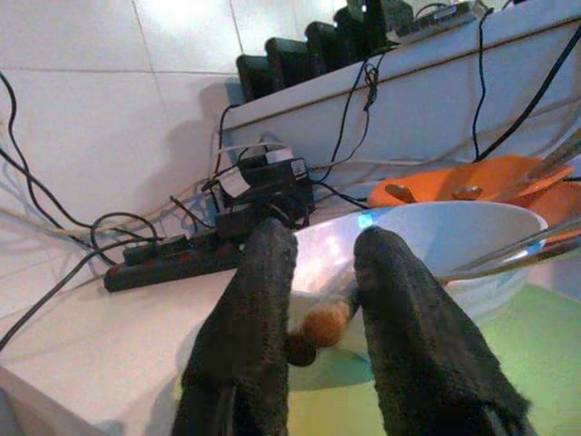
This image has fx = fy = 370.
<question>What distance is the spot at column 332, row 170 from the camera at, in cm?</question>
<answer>67.8</answer>
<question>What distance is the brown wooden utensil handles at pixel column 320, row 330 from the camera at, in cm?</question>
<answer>7.5</answer>
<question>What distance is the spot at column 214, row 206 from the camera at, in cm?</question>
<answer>75.2</answer>
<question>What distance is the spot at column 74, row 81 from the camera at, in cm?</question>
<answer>58.6</answer>
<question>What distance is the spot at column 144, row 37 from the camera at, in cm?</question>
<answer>69.1</answer>
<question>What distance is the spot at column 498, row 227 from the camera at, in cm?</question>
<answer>22.0</answer>
